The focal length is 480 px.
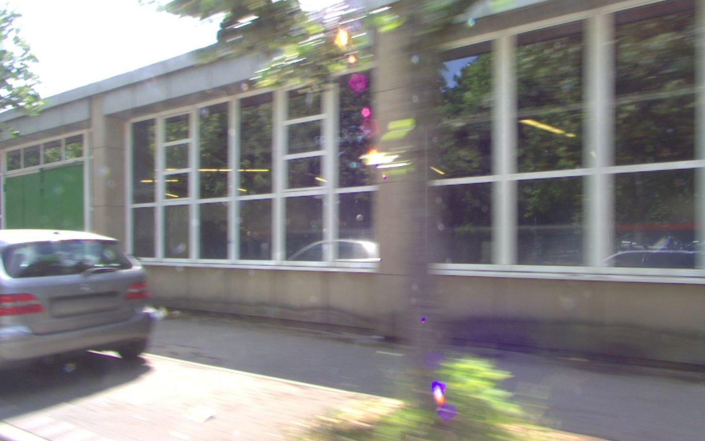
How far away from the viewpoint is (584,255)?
6.55 meters

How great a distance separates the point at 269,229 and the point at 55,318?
18.0ft

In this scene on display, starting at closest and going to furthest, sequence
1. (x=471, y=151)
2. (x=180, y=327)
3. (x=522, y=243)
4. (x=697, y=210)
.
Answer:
(x=697, y=210) → (x=522, y=243) → (x=180, y=327) → (x=471, y=151)

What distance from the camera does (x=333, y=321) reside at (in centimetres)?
767

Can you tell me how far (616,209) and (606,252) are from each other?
1.65 feet

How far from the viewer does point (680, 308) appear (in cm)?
483

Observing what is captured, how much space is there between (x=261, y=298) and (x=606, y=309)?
223 inches

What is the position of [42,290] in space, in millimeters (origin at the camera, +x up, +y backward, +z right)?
(-690, -5157, -3115)

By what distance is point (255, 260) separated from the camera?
9.02 m

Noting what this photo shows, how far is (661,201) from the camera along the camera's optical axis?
5.14 metres

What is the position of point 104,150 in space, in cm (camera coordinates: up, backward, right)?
(145, -1119, -541)

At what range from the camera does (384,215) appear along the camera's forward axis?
22.0 ft

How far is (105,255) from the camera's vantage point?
254 inches

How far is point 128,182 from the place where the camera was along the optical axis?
11464 millimetres

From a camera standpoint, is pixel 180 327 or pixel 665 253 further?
pixel 180 327

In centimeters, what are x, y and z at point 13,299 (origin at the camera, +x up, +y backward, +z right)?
(-75, -501, -329)

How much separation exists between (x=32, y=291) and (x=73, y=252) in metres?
2.01

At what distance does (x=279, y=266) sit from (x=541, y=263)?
171 inches

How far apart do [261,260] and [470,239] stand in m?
3.81

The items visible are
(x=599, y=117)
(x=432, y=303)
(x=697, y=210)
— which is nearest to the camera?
(x=432, y=303)

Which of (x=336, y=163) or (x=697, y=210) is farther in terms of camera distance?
(x=336, y=163)

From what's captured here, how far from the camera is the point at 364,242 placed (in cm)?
873
